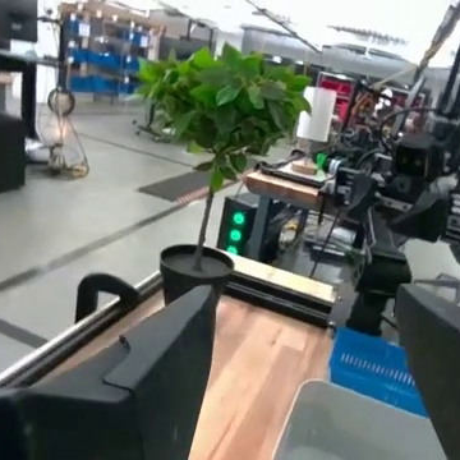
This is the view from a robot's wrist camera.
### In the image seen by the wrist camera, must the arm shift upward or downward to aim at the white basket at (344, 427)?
down

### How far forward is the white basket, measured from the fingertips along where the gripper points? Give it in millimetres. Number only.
230

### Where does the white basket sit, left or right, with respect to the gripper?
right

